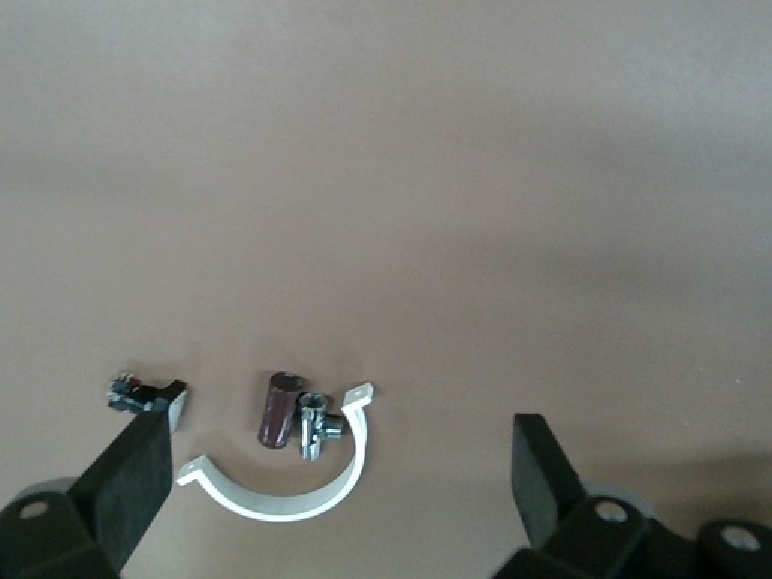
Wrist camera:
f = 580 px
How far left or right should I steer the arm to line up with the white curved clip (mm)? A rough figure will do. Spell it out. Ninety-six millimetres left
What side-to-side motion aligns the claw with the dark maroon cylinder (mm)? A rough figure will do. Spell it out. Sixty-nine millimetres left
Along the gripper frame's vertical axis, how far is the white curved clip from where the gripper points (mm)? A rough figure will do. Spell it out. Two hundred thirty-three millimetres down
